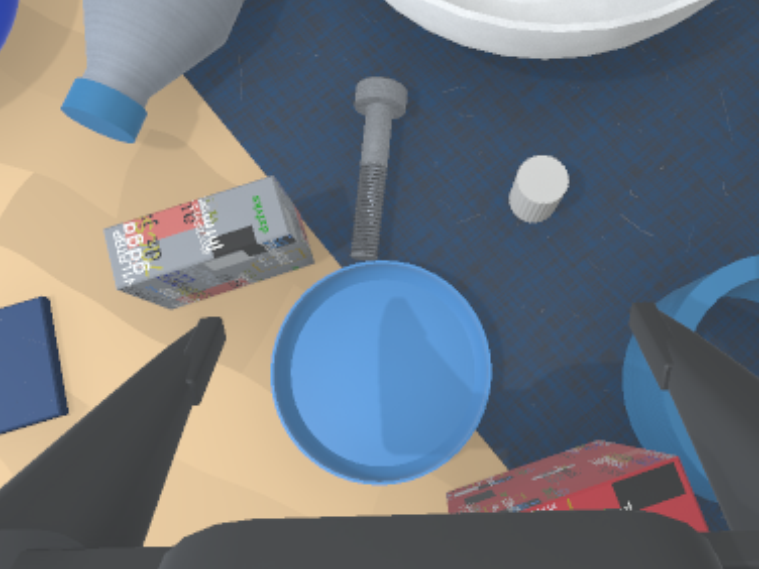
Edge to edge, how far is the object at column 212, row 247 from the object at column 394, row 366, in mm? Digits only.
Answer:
11
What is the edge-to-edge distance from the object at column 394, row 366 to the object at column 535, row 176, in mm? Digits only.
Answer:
45
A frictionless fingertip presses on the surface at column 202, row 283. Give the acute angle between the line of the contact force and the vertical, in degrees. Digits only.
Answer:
90
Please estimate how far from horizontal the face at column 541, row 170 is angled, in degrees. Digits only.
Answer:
0
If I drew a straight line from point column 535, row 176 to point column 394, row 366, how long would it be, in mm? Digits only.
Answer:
97
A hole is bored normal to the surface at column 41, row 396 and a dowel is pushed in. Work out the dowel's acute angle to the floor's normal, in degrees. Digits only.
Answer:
0
